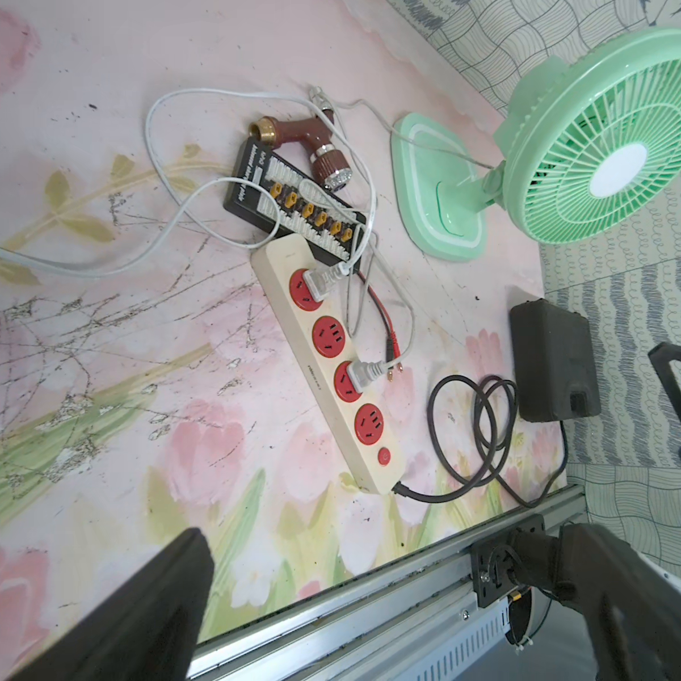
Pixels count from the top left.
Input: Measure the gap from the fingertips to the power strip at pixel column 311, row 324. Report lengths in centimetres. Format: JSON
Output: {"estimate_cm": 27.0}
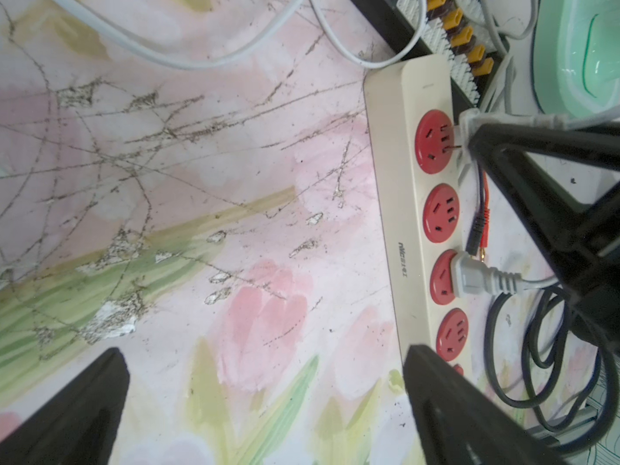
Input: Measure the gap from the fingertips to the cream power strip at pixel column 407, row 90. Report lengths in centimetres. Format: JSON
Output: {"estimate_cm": 15.3}
